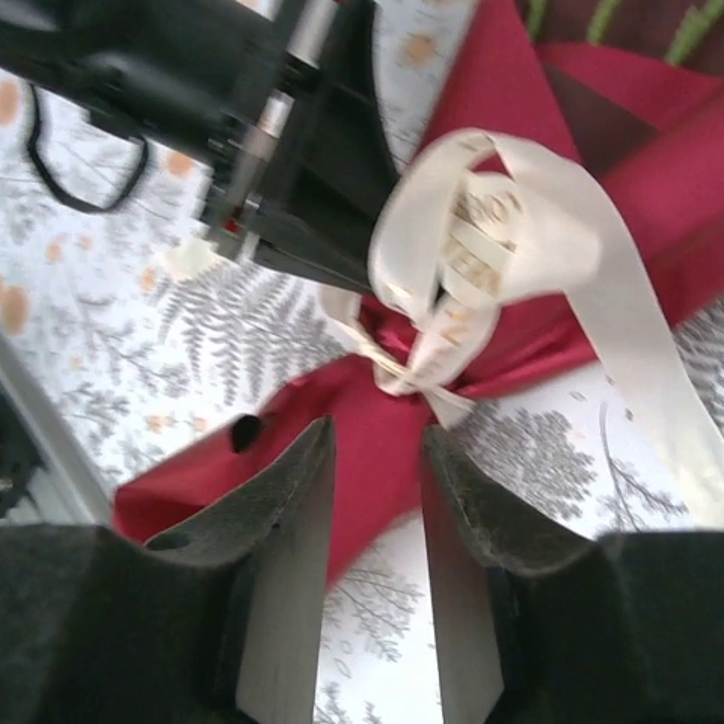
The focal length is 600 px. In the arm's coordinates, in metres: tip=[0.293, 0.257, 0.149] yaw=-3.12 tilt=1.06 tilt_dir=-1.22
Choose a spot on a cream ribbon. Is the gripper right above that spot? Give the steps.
Cream ribbon: pixel (561, 227)
Going straight down, the gripper lands at: (532, 429)
Gap right in the image ≈ 0.038 m
Gap up in the image ≈ 0.059 m
Image right, in the arm's axes = (cos(yaw), sin(yaw)) = (cos(-3.12), sin(-3.12)) = (-1.000, -0.022)
Image up, in the arm's axes = (-sin(yaw), cos(yaw)) = (0.022, -1.000)
Move = gap right × image right + gap up × image up = 0.038 × (-1.000, -0.022) + 0.059 × (0.022, -1.000) = (-0.037, -0.060) m
Target = tip + move = (0.293, 0.257) + (-0.037, -0.060) = (0.256, 0.197) m
Distance to move = √((-0.037)² + (-0.060)²) = 0.070 m
Lined up (within 0.02 m)? 0.070 ≥ 0.02, so no
